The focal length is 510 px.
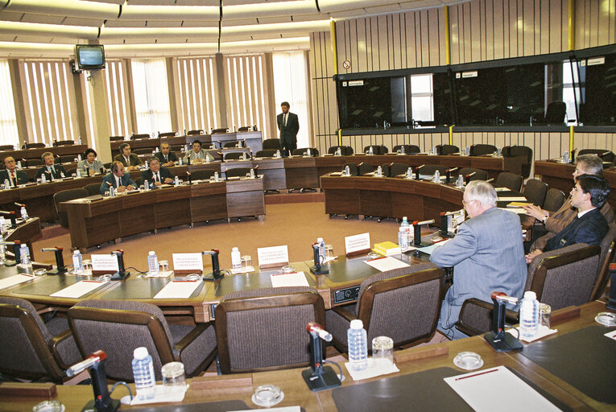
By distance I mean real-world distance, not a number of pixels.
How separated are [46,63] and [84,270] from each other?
12.4 meters

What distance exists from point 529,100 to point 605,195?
7021 mm

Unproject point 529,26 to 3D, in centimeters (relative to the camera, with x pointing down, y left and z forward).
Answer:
(-336, -415, 961)

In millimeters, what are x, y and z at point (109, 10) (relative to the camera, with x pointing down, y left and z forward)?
(-3536, 3587, 9242)

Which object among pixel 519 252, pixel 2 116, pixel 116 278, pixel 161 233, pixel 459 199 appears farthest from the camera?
pixel 2 116

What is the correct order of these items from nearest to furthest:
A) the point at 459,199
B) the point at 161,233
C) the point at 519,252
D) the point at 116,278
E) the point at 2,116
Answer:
the point at 519,252
the point at 116,278
the point at 459,199
the point at 161,233
the point at 2,116

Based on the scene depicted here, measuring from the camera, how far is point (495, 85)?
10.3 m

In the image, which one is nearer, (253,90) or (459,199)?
(459,199)

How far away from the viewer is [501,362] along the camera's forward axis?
205cm

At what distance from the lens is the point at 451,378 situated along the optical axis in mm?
1936

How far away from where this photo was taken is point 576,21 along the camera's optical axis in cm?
896

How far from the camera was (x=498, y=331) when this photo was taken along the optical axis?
2.20m

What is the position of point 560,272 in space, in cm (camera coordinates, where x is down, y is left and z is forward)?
(36, -138, 280)

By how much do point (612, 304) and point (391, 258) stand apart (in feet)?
5.00

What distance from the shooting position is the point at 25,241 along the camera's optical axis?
568 centimetres

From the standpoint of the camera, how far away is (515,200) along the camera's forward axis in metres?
5.23

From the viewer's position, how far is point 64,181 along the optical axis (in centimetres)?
898

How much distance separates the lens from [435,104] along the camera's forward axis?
37.0 ft

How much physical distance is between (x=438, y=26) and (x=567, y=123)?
11.4ft

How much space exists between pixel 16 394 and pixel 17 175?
8.12 metres

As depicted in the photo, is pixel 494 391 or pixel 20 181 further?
pixel 20 181

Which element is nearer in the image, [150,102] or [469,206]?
[469,206]

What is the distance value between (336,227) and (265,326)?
547 centimetres
